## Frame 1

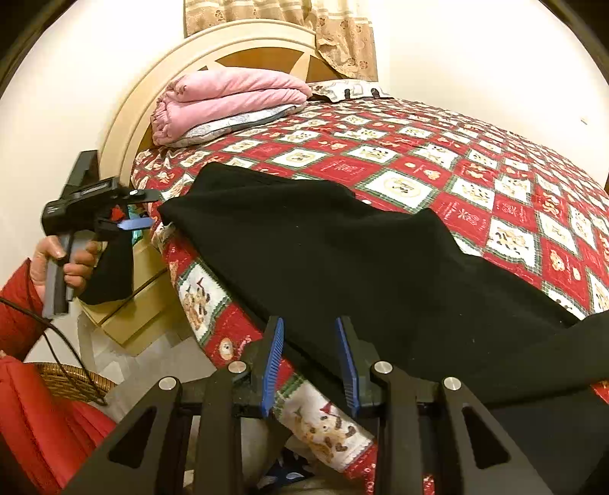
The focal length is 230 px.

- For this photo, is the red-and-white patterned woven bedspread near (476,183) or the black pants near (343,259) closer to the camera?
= black pants
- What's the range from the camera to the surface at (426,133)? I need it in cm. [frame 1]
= 50.2
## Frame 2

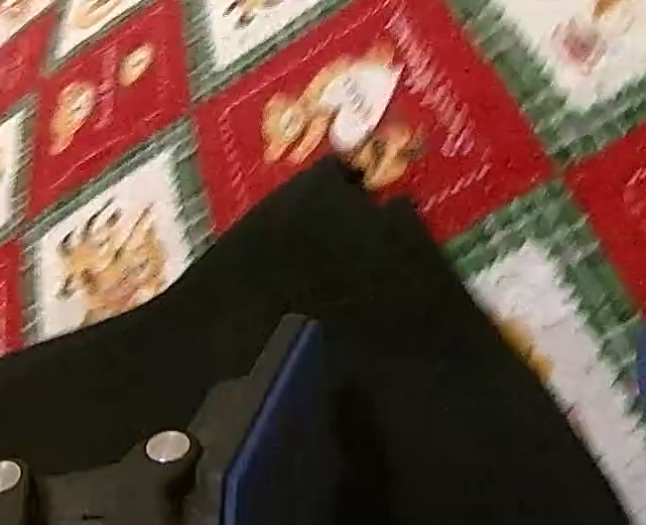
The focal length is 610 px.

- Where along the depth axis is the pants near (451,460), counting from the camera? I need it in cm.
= 12.8
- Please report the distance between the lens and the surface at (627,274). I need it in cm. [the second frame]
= 12.5
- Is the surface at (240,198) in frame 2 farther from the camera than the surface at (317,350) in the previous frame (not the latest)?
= Yes.
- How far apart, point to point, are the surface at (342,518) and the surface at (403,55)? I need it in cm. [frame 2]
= 13.2
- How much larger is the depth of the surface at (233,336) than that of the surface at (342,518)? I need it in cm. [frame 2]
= 3.0
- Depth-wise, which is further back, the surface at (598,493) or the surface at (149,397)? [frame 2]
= surface at (149,397)
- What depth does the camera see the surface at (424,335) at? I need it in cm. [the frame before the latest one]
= 15.1
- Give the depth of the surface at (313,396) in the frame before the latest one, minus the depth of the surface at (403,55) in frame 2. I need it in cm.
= -2.8
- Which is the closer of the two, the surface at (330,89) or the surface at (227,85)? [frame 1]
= surface at (227,85)
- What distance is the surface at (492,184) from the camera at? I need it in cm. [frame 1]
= 31.6
